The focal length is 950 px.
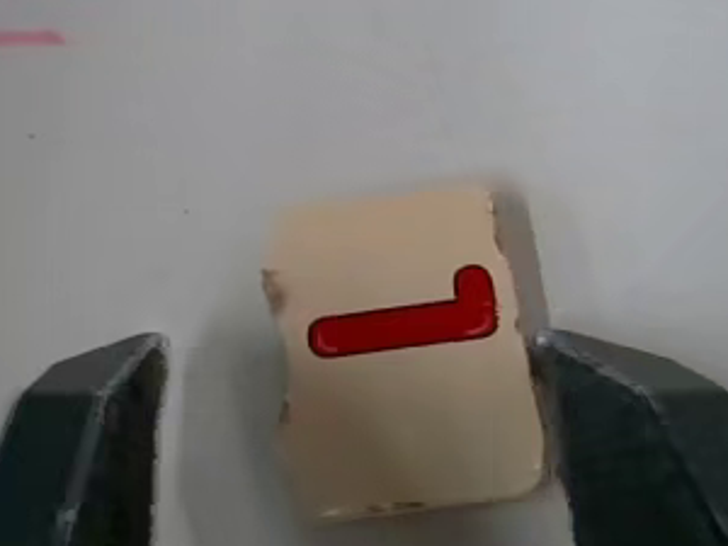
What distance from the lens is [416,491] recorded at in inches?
3.90

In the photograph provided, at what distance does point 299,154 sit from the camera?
117 millimetres

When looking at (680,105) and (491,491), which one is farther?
(680,105)

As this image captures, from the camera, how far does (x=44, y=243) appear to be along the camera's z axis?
0.370 ft

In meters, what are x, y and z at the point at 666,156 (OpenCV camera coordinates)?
(0.035, -0.014, 0.117)

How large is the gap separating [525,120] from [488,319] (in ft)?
0.09

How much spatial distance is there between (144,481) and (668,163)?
0.07 metres

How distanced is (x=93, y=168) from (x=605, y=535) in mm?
72

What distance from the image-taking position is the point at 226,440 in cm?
10.4

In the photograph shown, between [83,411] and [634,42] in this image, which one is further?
[634,42]

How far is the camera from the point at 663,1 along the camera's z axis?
0.12 m

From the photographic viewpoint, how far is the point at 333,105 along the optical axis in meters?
0.12

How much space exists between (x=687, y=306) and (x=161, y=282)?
60 mm

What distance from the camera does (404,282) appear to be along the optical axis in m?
0.11

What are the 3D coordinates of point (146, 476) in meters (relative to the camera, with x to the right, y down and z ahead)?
(-0.023, 0.022, 0.099)

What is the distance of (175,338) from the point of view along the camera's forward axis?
0.11m

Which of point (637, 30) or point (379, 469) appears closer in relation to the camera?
point (379, 469)

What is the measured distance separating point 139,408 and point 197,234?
0.02 m

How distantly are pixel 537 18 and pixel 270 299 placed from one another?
0.05 meters

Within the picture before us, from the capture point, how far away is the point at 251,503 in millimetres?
102

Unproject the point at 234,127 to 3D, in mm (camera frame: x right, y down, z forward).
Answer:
(-16, -18, 118)
